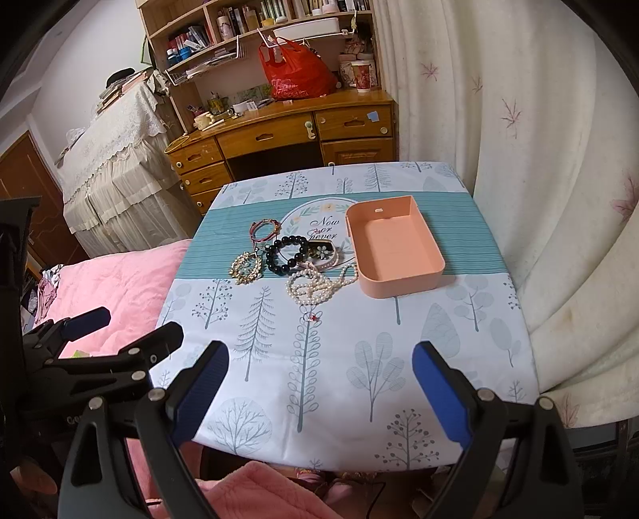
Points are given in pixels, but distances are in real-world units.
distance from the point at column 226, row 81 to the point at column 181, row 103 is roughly thirty-three centimetres
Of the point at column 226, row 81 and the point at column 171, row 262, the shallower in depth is the point at column 171, row 262.
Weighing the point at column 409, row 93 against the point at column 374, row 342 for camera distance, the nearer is the point at column 374, row 342.
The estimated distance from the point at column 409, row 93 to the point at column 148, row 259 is one hundred six centimetres.
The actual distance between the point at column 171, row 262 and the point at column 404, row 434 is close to eighty centimetres.
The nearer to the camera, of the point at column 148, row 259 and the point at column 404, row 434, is the point at column 404, row 434.
